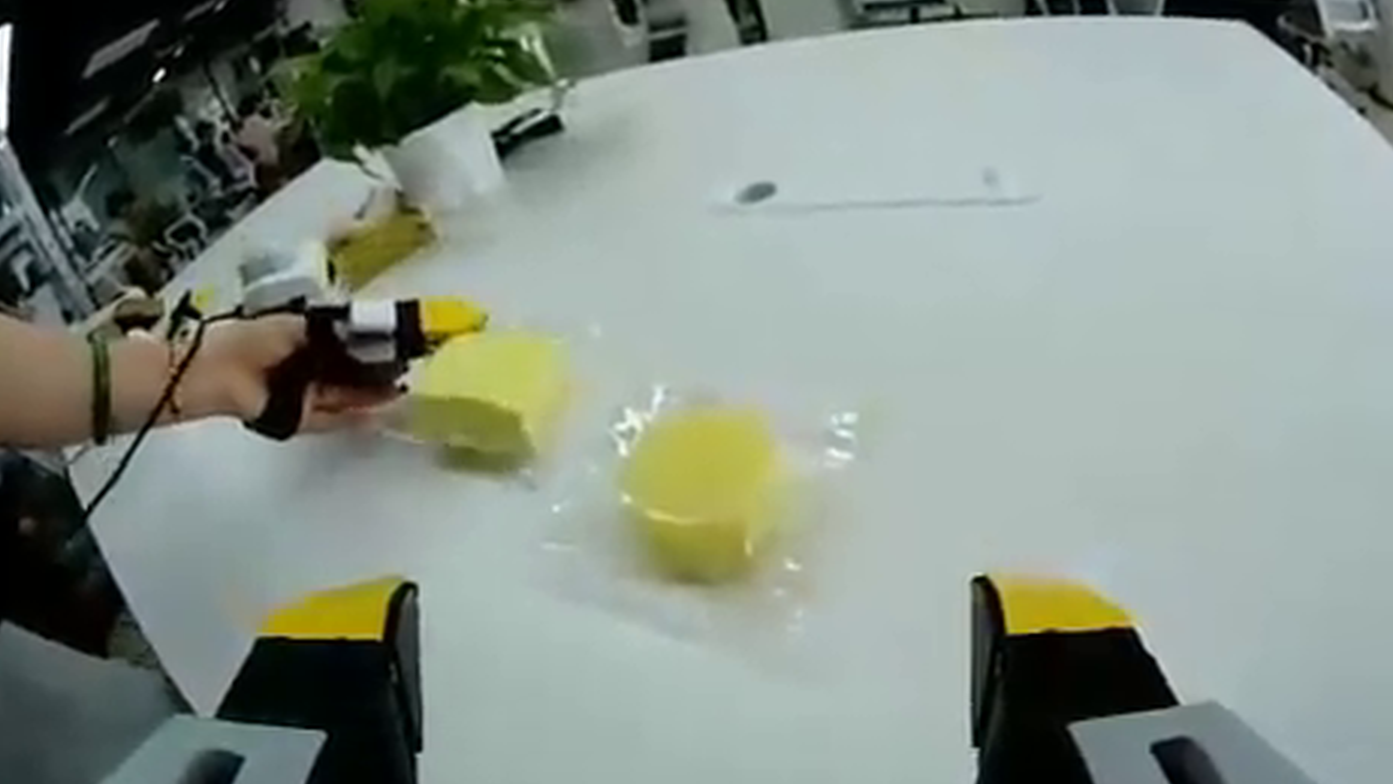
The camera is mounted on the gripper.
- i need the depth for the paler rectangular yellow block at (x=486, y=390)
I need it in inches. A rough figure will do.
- approximately 15in
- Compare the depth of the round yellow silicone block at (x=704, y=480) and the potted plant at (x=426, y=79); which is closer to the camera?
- the round yellow silicone block
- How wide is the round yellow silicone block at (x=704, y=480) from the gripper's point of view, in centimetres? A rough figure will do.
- approximately 8cm
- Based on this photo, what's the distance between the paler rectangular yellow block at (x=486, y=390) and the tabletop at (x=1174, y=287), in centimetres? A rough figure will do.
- approximately 45cm
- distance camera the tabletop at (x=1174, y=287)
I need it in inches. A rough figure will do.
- approximately 13in
